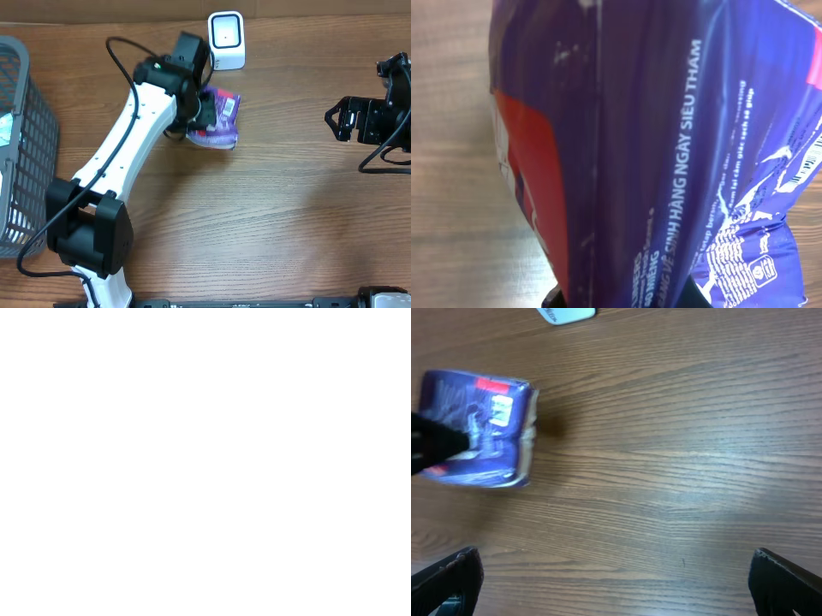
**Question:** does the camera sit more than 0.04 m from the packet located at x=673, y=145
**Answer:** yes

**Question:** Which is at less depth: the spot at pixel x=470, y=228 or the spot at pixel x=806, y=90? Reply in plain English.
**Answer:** The spot at pixel x=806, y=90, it seems.

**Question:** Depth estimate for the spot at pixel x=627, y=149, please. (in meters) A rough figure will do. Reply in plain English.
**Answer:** Estimated at 0.07 m.

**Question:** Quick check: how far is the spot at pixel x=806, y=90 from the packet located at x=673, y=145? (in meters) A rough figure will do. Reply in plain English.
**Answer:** The distance is about 0.04 m.

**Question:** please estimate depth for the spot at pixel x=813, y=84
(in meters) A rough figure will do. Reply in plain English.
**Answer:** Somewhere near 0.08 m.

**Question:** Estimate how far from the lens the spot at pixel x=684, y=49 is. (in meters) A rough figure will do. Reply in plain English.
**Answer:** The camera is 0.06 m from the spot at pixel x=684, y=49.

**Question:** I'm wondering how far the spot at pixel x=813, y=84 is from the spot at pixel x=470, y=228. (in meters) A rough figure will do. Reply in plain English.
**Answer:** I'd say 0.24 m.

